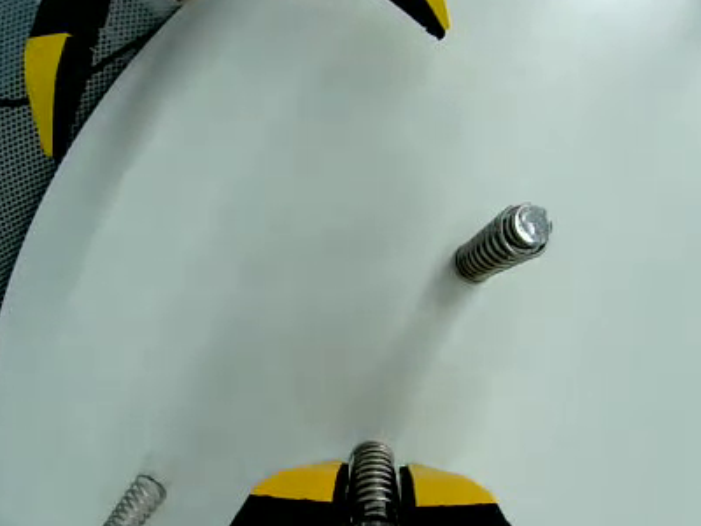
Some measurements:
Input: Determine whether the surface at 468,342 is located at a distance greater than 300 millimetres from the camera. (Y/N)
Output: N
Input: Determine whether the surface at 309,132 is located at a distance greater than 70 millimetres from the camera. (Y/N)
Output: Y
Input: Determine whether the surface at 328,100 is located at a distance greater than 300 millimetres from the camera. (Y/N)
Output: N
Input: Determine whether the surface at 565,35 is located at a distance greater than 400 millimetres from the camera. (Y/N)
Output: N
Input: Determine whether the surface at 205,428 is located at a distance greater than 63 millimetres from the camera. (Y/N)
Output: Y
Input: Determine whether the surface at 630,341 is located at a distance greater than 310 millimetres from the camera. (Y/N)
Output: N
